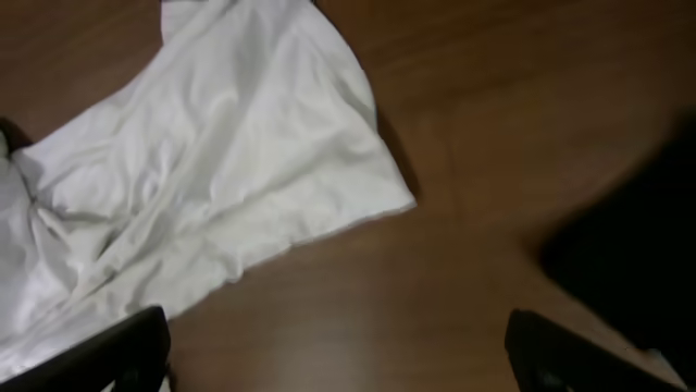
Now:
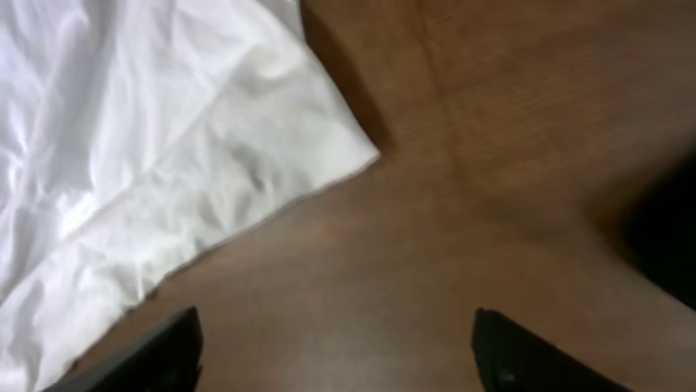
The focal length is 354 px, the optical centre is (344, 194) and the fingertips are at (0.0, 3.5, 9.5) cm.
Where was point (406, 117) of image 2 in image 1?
[432, 183]
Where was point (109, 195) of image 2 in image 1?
[224, 205]
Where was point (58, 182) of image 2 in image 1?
[192, 195]
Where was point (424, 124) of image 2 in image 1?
[442, 188]
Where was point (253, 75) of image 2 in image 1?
[346, 149]
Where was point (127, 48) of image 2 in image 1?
[254, 116]
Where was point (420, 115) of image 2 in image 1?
[440, 183]
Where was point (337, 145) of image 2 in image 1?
[390, 193]
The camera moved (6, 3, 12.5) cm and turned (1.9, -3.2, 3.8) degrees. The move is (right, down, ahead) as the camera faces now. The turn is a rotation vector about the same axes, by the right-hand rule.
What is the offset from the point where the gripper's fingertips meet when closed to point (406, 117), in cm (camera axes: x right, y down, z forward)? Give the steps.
Match in image 1: (432, 183)
Lens distortion: small
Corrected for the turn = (432, 183) rotated by (-1.9, 3.2, -3.8) degrees = (453, 188)
Parallax in y = 188 - 117 = 71 px
Pixels from centre = 188 - 194 = -6 px
Depth = (focal length * move down - pixels from centre * move ahead) / parallax = (354 * 3 - (-6) * 12.5) / 71 = (1062 - (-75)) / 71 = 1137 / 71 = 16.0 cm
Right of the camera = (x - centre x) * depth / focal length = (406 - 344) * 16.0 / 354 = 2.8 cm
Down from the camera = (y - centre y) * depth / focal length = (117 - 194) * 16.0 / 354 = -3.5 cm
Offset = (right, down, depth) - fingertips = (2.8, -3.5, 16.0) - (0.0, 3.5, 9.5) = (2.8, -7.0, 6.5) cm
Would closing now pinch that exact spot? no
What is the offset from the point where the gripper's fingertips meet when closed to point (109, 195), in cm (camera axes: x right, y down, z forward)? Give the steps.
Match in image 1: (224, 205)
Lens distortion: small
Corrected for the turn = (224, 205) rotated by (-1.9, 3.2, -3.8) degrees = (247, 224)
Parallax in x = 247 - 109 = 138 px
Pixels from centre = 247 - 344 = -97 px
Depth = (focal length * move right - pixels from centre * move ahead) / parallax = (354 * 6 - (-97) * 12.5) / 138 = (2124 - (-1212.5)) / 138 = 3336.5 / 138 = 24.2 cm
Right of the camera ~ -16.3 cm
Down from the camera ~ 0.0 cm
Offset = (right, down, depth) - fingertips = (-16.3, 0.0, 24.2) - (0.0, 3.5, 9.5) = (-16.3, -3.5, 14.7) cm
Would closing now pinch that exact spot? no
